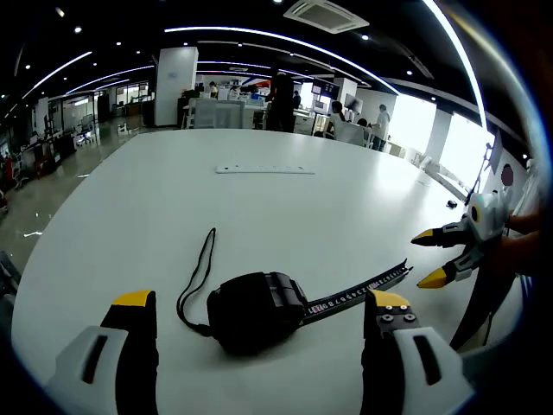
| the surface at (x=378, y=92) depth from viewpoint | 4.49 meters |
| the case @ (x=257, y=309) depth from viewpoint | 0.11 meters |
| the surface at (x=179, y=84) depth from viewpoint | 3.68 meters |
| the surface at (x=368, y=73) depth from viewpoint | 3.45 meters |
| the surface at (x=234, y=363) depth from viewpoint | 0.13 meters |
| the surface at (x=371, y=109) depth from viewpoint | 4.88 meters |
